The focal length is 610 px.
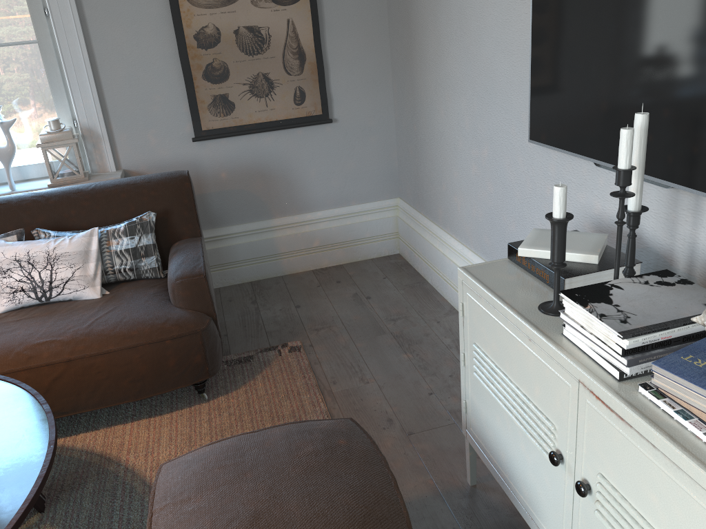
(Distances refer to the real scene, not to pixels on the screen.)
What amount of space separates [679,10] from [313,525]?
4.65 feet

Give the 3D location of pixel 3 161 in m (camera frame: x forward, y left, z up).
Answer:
(3.00, 1.72, 0.49)

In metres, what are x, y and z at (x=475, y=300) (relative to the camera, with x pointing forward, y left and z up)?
(1.63, -0.33, -0.11)

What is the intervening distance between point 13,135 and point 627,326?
10.3 feet

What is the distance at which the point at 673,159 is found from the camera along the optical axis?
1502 mm

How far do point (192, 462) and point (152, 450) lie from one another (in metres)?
0.81

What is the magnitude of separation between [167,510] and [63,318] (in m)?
1.25

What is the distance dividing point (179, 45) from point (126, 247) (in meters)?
1.17

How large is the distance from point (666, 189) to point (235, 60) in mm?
2363

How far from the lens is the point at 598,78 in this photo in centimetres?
172

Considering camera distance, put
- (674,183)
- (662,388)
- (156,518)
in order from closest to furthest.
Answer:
(662,388) < (156,518) < (674,183)

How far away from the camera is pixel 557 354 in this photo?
4.15ft

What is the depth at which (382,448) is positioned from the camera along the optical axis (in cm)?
217

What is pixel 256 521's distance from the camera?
132 cm

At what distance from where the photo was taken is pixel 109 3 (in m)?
3.05

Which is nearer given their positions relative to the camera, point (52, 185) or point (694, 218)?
point (694, 218)

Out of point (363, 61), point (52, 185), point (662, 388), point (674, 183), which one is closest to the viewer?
point (662, 388)

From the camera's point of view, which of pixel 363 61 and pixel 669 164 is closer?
pixel 669 164

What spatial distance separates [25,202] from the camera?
2.71m

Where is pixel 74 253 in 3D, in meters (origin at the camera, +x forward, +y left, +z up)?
(2.53, 1.15, 0.03)

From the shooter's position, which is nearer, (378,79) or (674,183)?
(674,183)

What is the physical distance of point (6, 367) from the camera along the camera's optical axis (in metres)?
2.20

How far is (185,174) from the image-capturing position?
2883 millimetres
